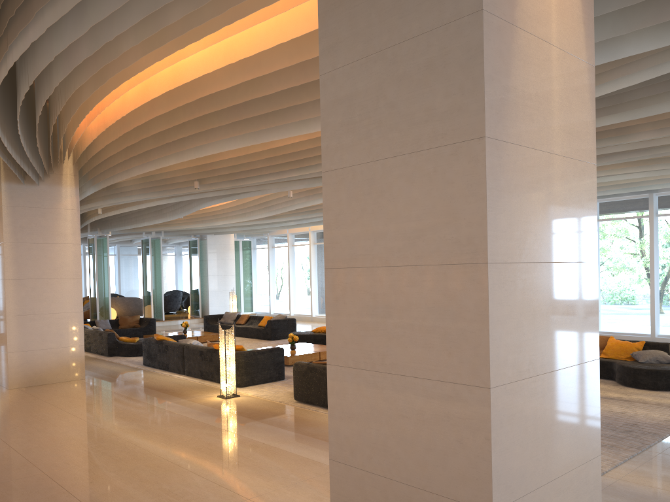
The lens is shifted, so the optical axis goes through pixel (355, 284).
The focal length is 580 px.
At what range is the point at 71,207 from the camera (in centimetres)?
1057

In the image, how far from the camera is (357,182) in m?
3.53

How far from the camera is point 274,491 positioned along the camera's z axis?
16.2 ft

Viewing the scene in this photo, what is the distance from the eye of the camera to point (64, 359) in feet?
34.4

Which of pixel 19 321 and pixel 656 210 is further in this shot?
pixel 656 210

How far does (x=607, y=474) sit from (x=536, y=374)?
103 inches

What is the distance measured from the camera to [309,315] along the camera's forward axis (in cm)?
2268

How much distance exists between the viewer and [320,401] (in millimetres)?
7866

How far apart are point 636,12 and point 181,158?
6.12 m

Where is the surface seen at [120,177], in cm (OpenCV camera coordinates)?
(-397, -181, 983)

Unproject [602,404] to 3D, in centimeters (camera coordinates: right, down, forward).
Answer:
(330, 160, 772)

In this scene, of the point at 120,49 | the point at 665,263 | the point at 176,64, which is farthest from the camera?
the point at 665,263

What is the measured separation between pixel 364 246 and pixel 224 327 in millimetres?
14994

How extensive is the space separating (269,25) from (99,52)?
1562 millimetres

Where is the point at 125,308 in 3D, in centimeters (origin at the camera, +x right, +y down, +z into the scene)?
(-938, 97, 2374)

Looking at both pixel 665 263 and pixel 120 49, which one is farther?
pixel 665 263

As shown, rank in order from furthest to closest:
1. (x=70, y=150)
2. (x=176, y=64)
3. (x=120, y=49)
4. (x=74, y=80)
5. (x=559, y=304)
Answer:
(x=70, y=150) → (x=176, y=64) → (x=74, y=80) → (x=120, y=49) → (x=559, y=304)

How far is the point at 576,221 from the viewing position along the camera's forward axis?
353 centimetres

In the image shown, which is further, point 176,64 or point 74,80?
point 176,64

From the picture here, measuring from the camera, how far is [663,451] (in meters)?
5.75

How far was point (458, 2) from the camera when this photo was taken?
116 inches

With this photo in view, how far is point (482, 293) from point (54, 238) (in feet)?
31.6

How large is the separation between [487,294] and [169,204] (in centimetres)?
1394
